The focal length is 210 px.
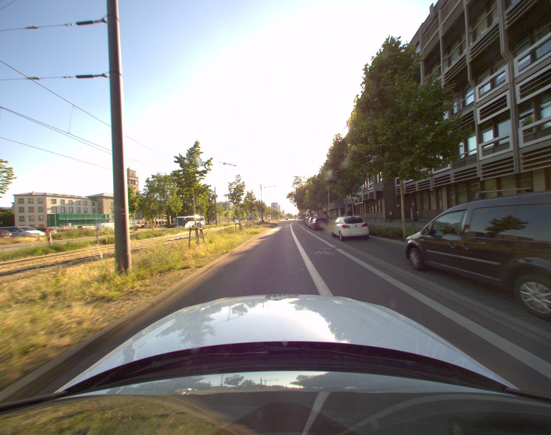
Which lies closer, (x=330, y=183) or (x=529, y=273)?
(x=529, y=273)

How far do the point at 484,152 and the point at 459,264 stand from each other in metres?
16.7

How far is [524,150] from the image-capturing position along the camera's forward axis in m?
11.6

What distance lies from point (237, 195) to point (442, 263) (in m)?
18.8

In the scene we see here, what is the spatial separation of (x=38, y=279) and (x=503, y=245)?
10.8 m

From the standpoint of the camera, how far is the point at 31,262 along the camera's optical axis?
32.0 ft

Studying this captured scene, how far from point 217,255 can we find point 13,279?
19.8 feet

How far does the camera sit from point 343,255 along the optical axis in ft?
27.9

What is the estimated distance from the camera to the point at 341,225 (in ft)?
41.7

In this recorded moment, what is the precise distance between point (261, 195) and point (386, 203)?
30.3m

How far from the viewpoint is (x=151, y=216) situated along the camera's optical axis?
7496cm

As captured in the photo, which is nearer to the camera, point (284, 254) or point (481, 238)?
point (481, 238)

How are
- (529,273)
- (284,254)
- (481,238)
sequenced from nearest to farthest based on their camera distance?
(529,273)
(481,238)
(284,254)

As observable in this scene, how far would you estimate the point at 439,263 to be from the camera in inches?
187

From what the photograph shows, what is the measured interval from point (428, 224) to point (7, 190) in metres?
21.0

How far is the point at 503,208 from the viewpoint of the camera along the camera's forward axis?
347cm

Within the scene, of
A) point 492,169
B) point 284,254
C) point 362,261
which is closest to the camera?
point 362,261

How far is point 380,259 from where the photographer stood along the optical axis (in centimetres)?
721

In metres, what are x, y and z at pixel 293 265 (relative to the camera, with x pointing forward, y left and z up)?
(6.77, -0.48, -1.59)

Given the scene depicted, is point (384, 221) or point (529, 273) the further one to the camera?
point (384, 221)

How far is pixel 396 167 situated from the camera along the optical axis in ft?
37.1

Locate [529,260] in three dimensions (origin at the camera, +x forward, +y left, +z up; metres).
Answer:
(3.00, -3.63, -0.63)

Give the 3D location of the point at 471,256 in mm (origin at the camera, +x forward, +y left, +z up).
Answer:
(3898, -3631, -758)
